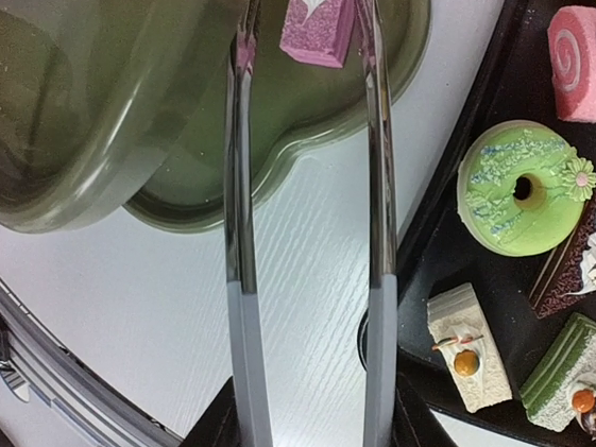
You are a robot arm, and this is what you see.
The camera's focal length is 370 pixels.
Input: Imagine looking back at the camera from the far side of the scene. Would the pink roll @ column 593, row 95 be on your left or right compared to the purple pastry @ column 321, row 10?
Output: Left.
Input: Dragging the green doughnut to the right in the image: away from the centre or toward the centre?
Output: Away from the centre.
Input: After a top-bottom mirror of this image, would the green doughnut sit in the right or left half?
Output: Right.
Input: If a divider were set up midway between the purple pastry and the pink roll, which compartment would the purple pastry end up in, from the camera's view: right or left?
Output: Left.
